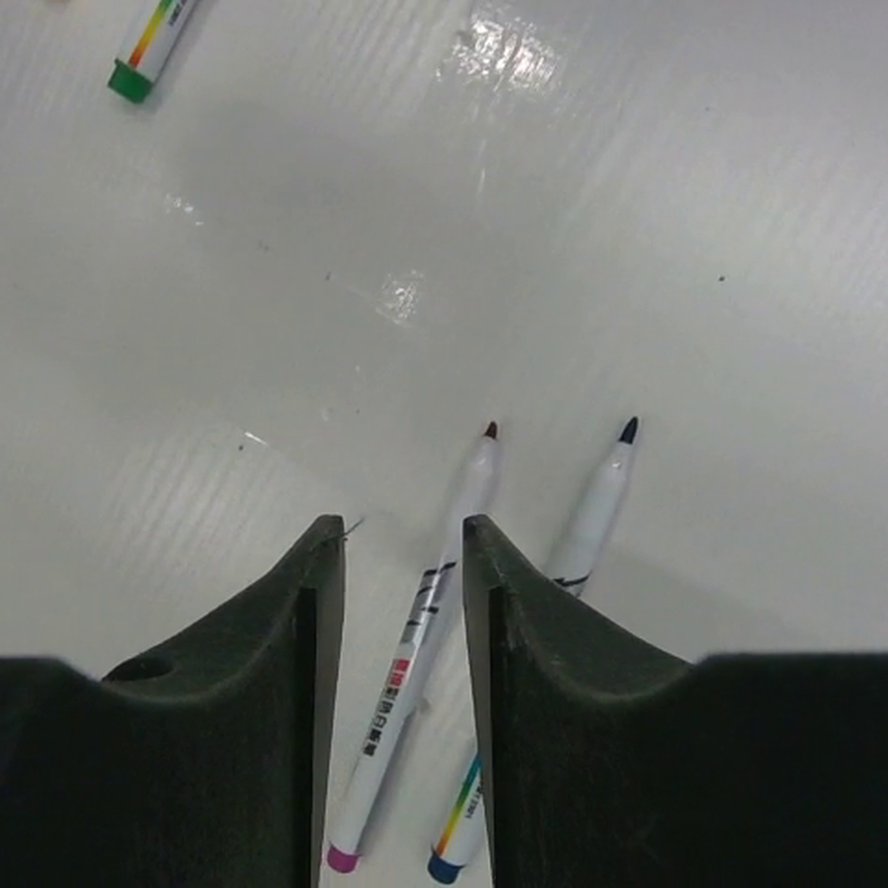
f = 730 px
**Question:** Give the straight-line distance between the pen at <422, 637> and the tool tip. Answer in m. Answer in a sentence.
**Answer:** It measures 0.060m.

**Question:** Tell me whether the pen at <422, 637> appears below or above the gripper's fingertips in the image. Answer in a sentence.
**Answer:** In the image, the pen at <422, 637> is below the gripper's fingertips.

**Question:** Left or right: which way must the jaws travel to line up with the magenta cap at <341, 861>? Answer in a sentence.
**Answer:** I'd say left.

